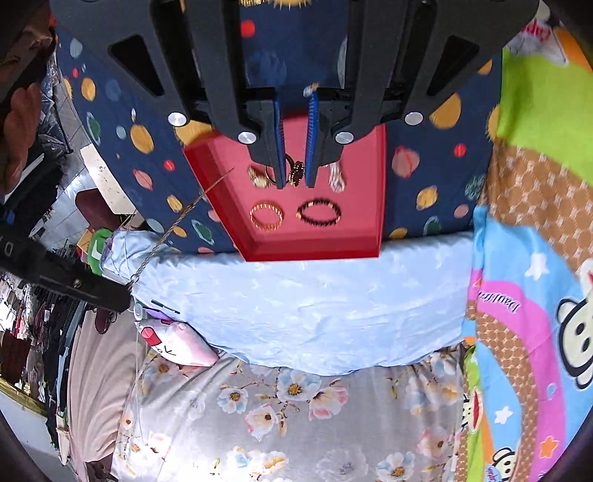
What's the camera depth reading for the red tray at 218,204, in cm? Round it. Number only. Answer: 33
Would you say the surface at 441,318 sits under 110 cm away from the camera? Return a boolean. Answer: True
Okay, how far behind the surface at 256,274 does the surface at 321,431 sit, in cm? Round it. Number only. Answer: 26
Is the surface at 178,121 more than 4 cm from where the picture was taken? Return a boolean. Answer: True
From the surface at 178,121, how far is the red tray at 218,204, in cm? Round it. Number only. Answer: 28
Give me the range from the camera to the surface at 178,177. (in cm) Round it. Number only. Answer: 34
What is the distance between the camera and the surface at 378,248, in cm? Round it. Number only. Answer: 35
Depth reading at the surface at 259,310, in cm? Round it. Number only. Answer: 63
